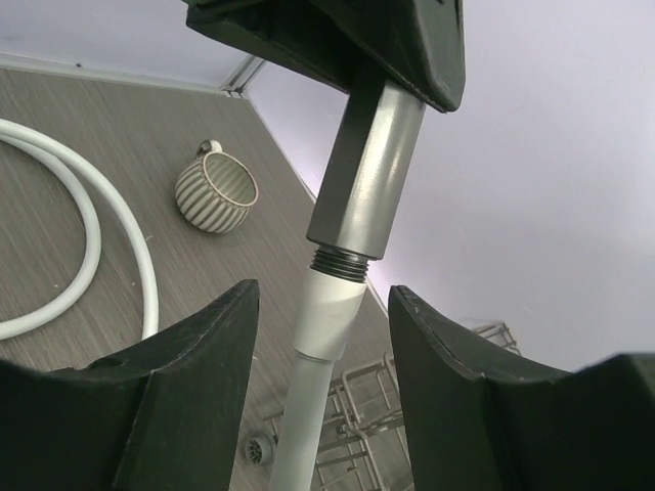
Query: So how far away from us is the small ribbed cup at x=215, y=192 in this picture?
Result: 48.3 centimeters.
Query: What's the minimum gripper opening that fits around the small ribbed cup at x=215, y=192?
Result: 9.3 centimeters.
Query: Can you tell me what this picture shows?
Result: A view past black gripper fingers shows the metal end of a pale hose held up close, with a wood-grain surface and pale walls behind it.
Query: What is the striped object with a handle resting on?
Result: A grey wood-grain surface
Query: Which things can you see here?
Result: There's a ribbed cup, a white hose with a metal end, a wire rack with a small wheel, and black gripper parts.
